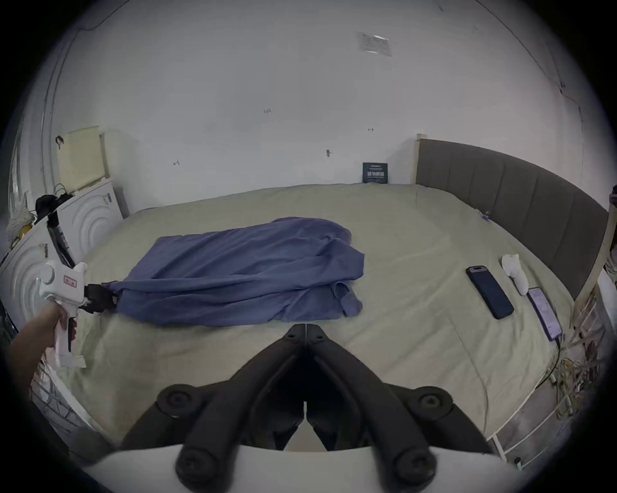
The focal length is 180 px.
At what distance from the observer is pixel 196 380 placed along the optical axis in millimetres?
173

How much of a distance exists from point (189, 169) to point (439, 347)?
1314mm

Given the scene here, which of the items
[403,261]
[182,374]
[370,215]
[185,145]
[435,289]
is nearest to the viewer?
[182,374]

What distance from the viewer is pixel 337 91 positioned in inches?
31.81

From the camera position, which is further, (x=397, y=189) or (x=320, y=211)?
(x=397, y=189)

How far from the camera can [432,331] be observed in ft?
0.746

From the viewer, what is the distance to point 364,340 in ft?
0.765

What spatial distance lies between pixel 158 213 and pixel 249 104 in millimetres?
808

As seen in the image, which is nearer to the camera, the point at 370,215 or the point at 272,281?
the point at 272,281

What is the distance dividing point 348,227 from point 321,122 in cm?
77.2

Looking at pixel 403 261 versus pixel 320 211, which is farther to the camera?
pixel 320 211

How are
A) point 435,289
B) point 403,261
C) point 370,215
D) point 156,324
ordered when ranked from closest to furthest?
1. point 156,324
2. point 435,289
3. point 403,261
4. point 370,215

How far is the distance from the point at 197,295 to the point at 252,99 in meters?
1.031

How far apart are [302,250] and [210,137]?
94.0cm

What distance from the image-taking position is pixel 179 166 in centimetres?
86.7

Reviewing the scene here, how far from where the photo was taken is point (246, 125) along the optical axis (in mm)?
844

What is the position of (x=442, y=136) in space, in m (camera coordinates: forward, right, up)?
(1.009, 1.052, 0.869)

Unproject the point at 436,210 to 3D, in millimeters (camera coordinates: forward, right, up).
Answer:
(570, 481, 137)

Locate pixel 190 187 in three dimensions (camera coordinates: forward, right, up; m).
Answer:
(0.951, -0.739, 0.373)

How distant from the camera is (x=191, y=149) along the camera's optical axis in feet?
2.746

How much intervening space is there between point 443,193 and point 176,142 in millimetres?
1474

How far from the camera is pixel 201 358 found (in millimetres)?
204

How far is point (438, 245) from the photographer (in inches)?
16.14
